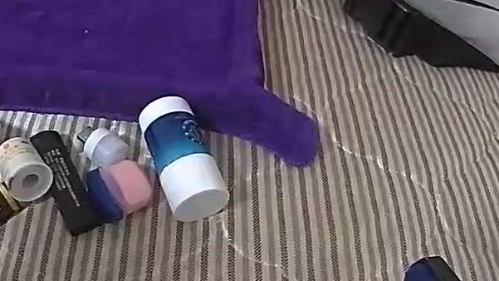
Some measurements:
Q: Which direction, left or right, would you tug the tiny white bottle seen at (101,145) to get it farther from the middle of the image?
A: left
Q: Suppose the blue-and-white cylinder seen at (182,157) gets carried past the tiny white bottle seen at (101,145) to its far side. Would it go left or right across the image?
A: left
